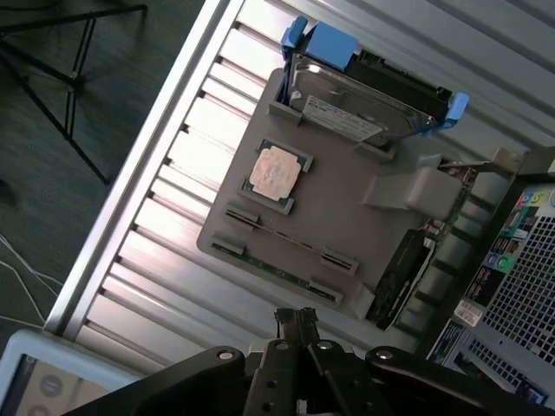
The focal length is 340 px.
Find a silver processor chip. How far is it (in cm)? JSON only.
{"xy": [276, 171], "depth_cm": 34.2}
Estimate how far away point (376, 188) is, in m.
0.34
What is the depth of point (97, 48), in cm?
114.9
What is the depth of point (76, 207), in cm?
118.9
